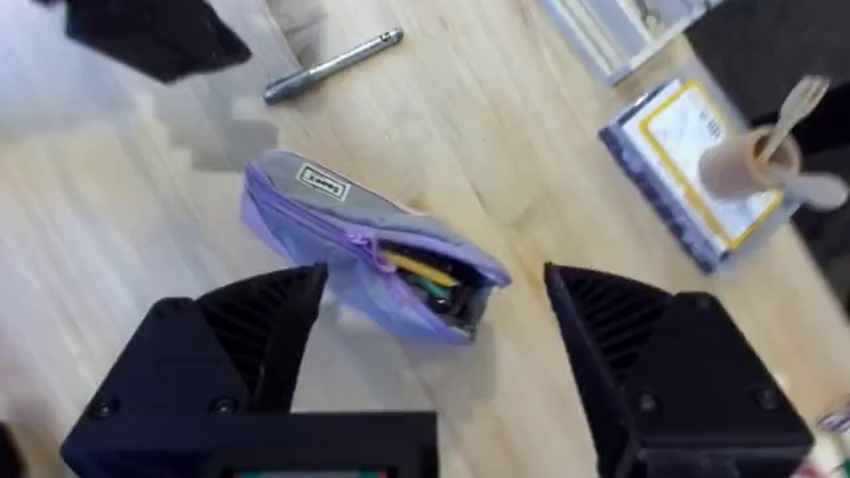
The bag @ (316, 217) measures 0.086 m across.
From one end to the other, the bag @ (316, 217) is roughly 0.211 m.
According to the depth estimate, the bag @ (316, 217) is 0.331 m from the camera.
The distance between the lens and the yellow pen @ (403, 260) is 0.369 m.
